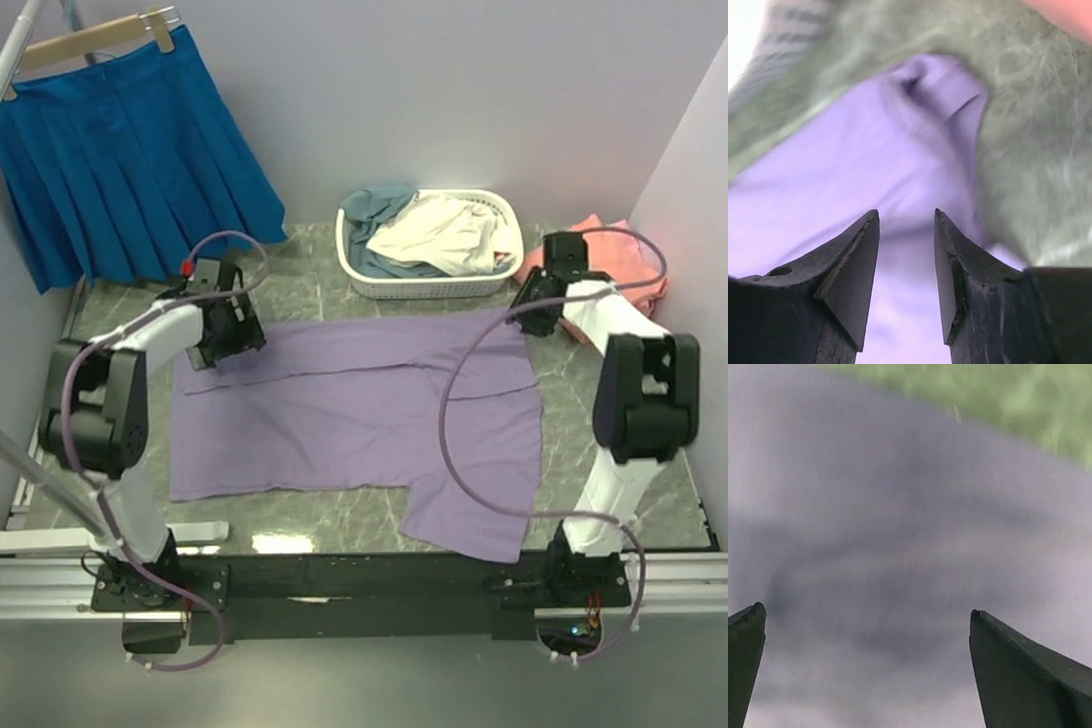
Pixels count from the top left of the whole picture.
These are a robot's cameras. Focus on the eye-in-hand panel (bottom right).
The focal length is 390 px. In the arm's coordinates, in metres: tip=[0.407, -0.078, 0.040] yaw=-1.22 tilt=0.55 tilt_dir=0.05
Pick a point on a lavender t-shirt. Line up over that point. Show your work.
Lavender t-shirt: at (863, 528)
Where the gripper would land: (860, 594)
Error right in the image: about 0.002 m
Error up in the image: about 0.030 m
Image right, in the arm's axes = (cos(yaw), sin(yaw)) = (cos(-1.22), sin(-1.22)) = (0.344, -0.939)
Image up, in the arm's axes = (-sin(yaw), cos(yaw)) = (0.939, 0.344)
Move = error right * image right + error up * image up = 0.002 * (0.344, -0.939) + 0.030 * (0.939, 0.344) = (0.029, 0.008) m
Target = tip + move = (0.407, -0.078) + (0.029, 0.008) = (0.436, -0.070) m
Length of the move = sqrt(0.029^2 + 0.008^2) = 0.030 m
Already lined up (within 0.02 m)? 0.030 >= 0.02, so no
